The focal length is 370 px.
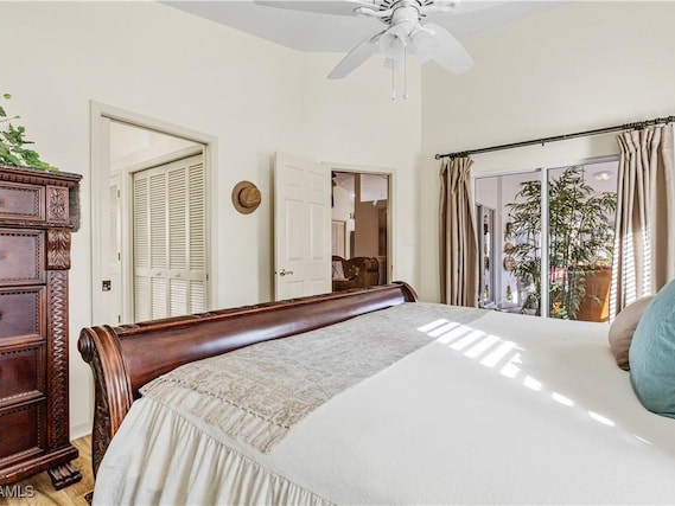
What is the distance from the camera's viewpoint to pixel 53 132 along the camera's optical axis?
2.25m

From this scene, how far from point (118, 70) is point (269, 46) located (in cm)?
152

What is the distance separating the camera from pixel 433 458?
27.1 inches

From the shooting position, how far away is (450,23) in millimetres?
3475

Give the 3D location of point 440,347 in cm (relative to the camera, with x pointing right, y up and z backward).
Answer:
(38, -35, -136)

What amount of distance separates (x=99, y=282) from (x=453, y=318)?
87.6 inches

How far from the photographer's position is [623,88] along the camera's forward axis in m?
3.08

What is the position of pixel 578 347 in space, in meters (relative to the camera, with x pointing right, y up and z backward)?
(0.92, -0.36, -1.43)

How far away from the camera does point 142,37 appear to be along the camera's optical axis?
2693 millimetres

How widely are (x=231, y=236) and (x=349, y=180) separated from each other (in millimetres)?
5109

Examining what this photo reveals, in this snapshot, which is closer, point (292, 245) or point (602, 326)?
point (602, 326)

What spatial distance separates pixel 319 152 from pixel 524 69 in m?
2.13

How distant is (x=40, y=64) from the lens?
2211 millimetres

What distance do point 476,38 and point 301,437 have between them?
4.28 m

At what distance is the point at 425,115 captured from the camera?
4191 mm

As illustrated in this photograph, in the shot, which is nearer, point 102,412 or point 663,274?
point 102,412

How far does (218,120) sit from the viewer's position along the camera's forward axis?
10.4 ft

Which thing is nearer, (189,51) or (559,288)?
(189,51)

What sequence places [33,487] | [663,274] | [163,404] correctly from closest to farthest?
[163,404] → [33,487] → [663,274]

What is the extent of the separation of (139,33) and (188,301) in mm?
2227

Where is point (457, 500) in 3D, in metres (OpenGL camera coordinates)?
(0.20, -0.41, -0.62)

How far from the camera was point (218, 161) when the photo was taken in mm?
3164

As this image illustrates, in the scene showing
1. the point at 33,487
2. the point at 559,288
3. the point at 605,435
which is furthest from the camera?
the point at 559,288
